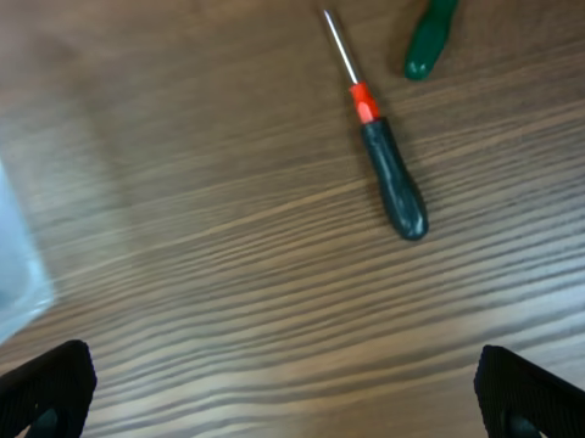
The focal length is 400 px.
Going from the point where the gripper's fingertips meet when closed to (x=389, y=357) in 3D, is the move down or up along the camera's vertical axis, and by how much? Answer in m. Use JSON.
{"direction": "down", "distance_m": 0.060}

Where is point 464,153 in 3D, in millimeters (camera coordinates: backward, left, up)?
(-243, -105, 40)

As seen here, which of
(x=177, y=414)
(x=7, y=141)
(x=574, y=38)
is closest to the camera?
(x=574, y=38)

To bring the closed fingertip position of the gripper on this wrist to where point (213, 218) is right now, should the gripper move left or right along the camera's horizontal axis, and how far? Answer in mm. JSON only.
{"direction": "left", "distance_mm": 50}

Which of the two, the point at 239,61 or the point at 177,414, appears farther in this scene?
the point at 177,414

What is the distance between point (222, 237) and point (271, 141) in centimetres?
7.1

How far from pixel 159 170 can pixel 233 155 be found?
0.051m

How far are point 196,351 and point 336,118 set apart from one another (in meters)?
0.186

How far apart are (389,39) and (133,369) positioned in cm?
28.2

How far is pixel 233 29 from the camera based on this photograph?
23.9cm

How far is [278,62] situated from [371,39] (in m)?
0.057

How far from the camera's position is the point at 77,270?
0.900 ft

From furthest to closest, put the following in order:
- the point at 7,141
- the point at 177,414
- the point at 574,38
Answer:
1. the point at 177,414
2. the point at 7,141
3. the point at 574,38

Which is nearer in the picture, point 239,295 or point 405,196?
point 405,196

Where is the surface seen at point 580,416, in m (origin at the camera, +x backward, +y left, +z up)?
(-0.064, -0.046, -0.032)

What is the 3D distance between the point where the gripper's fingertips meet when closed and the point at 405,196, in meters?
0.160

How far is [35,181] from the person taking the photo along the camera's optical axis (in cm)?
26.5

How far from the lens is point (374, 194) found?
0.824 ft

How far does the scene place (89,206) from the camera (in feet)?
0.870

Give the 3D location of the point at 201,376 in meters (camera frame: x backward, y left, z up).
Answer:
(-0.282, 0.065, -0.113)

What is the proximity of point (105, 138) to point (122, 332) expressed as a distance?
0.137 meters

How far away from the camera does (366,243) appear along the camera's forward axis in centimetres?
25.7

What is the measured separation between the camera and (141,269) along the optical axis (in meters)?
0.271

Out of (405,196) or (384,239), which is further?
(384,239)

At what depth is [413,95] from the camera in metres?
0.239

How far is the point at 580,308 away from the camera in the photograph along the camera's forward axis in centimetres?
25.5

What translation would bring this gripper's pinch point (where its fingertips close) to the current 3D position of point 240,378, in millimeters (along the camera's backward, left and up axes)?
(-186, 35, -80)
